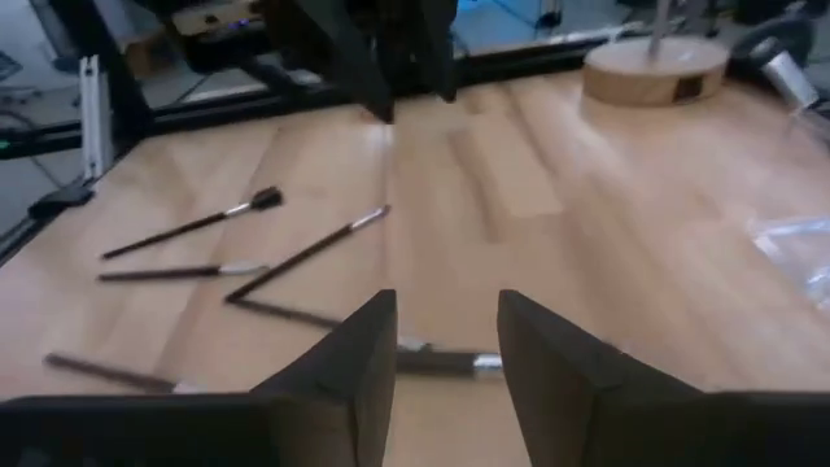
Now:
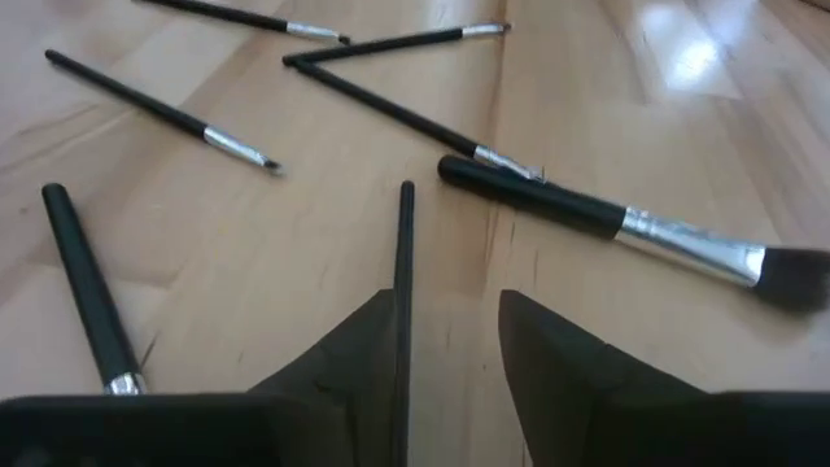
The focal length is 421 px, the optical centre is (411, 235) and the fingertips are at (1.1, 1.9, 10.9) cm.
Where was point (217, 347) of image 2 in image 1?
out of view
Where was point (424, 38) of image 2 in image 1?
[322, 243]
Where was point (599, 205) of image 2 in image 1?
[458, 357]
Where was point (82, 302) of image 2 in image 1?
out of view
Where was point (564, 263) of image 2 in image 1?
[446, 409]
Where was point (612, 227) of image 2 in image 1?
[470, 369]
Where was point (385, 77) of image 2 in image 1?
[299, 286]
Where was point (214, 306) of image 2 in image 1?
out of view
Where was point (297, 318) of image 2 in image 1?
out of view
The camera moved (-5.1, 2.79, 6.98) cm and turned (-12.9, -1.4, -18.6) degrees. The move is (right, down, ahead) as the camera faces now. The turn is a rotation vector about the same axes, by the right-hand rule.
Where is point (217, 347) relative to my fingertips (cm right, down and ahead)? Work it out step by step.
In image 1: out of view, so can't triangulate
Estimated depth ≈ 11.5 cm
Right of the camera = (x - centre x) · depth / focal length = (217 - 411) · 11.5 / 421 = -5.3 cm
Down from the camera = (y - centre y) · depth / focal length = (347 - 235) · 11.5 / 421 = 3.1 cm
Offset = (right, down, depth) - fingertips = (-5.3, 3.1, 11.5) - (1.1, 1.9, 10.9) = (-6.4, 1.2, 0.6) cm
Would the fingertips close on that exact spot? no
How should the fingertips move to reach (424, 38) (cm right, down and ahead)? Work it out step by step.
In image 1: (322, 243)
Lens distortion: small
Without the rotation = (322, 243) rotated by (12.9, 1.4, 18.6) degrees = (348, 121)
Disparity in y = 121 - 38 = 83 px
Pixels from centre = 121 - 235 = -114 px
Depth = (focal length · move down - pixels from centre · move ahead) / disparity = (421 · 2.79 - (-114) · 6.98) / 83 = (1174.59 - (-795.72)) / 83 = 1970.31 / 83 = 23.7 cm
Right of the camera = (x - centre x) · depth / focal length = (424 - 411) · 23.7 / 421 = 0.7 cm
Down from the camera = (y - centre y) · depth / focal length = (38 - 235) · 23.7 / 421 = -11.1 cm
Offset = (right, down, depth) - fingertips = (0.7, -11.1, 23.7) - (1.1, 1.9, 10.9) = (-0.4, -13.0, 12.8) cm
Would the fingertips close on that exact spot? no
